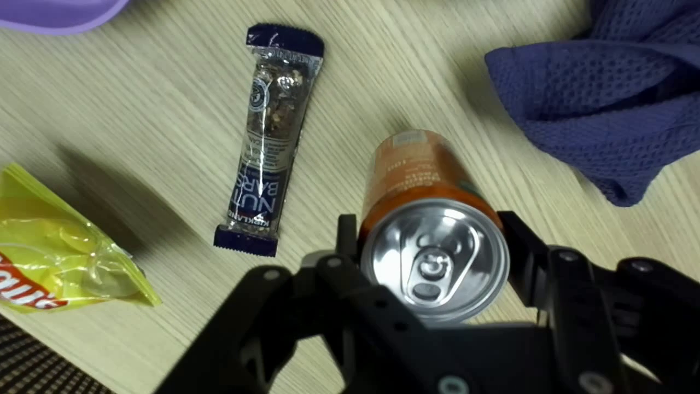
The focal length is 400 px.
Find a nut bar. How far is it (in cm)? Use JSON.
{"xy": [270, 143], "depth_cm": 25.2}
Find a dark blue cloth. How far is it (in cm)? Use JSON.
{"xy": [596, 104], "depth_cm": 20.8}
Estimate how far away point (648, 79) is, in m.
0.199
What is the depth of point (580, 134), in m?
0.209
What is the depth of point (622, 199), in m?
0.257
